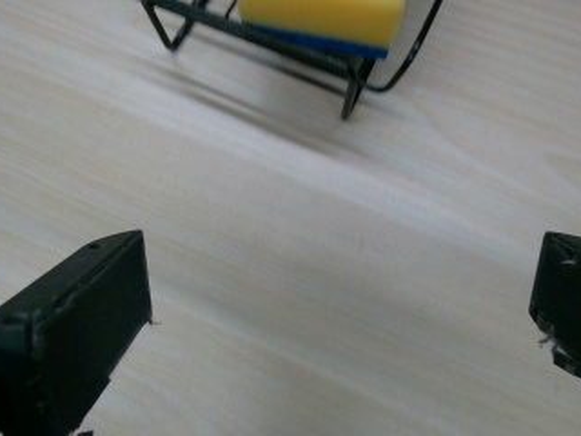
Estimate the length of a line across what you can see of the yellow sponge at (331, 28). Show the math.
Actual span ≈ 6.0 cm
Opposite edges: (262, 28), (396, 28)
Span in pixels = 396 − 262 = 134 px
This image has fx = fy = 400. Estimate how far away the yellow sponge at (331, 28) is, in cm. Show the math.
Distance = focal length × actual span / span in pixels = 400 × 6.0 / 134 = 17.9 cm
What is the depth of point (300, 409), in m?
0.175
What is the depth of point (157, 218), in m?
0.198
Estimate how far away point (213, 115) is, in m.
0.215
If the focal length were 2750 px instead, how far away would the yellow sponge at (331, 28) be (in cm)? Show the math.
Distance = focal length × actual span / span in pixels = 2750 × 6.0 / 134 = 123.1 cm
